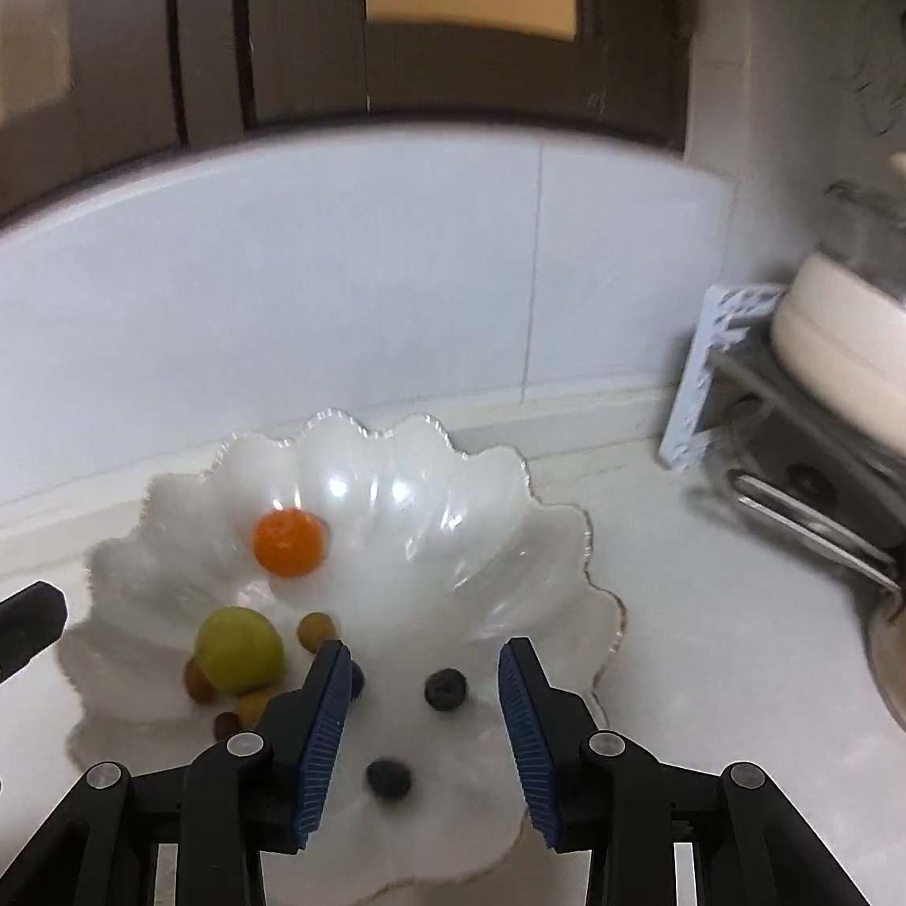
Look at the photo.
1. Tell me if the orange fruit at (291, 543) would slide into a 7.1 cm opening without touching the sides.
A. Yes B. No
A
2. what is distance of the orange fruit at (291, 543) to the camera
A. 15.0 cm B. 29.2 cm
B
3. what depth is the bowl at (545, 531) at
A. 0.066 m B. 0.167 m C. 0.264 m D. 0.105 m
C
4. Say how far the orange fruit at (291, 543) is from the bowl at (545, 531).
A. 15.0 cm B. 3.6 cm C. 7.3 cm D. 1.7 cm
A
